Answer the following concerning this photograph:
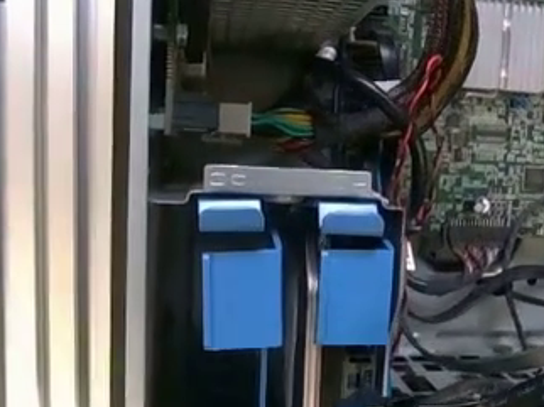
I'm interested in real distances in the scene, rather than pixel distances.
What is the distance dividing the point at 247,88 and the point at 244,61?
0.012 meters

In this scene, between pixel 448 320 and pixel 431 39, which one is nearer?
pixel 431 39

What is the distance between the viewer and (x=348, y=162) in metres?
0.262

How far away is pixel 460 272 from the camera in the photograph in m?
0.320

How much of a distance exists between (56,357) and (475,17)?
0.240m

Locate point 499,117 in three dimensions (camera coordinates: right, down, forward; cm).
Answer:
(11.0, -4.2, 31.7)

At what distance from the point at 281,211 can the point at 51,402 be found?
0.650 feet

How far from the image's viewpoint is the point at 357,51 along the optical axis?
0.290m

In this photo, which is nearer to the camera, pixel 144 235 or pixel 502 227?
pixel 144 235

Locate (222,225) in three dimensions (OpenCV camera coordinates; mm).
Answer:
(-12, 6, 168)

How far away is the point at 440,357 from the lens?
0.321 metres

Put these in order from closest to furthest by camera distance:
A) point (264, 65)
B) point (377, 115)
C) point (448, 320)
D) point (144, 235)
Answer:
point (144, 235), point (377, 115), point (264, 65), point (448, 320)

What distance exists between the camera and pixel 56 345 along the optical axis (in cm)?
32.1

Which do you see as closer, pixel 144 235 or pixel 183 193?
pixel 144 235

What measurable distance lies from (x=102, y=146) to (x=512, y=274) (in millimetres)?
204

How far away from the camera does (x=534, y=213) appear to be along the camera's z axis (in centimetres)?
32.3

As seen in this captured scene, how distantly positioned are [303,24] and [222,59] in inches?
2.82

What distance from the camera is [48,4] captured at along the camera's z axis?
1.028ft

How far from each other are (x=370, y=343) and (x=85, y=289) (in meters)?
0.184

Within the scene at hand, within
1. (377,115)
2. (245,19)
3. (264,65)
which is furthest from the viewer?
(264,65)

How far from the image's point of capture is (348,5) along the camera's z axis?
20.4 centimetres

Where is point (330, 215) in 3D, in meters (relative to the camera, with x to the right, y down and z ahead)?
(0.015, 0.003, 0.170)

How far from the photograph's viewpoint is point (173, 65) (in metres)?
0.185
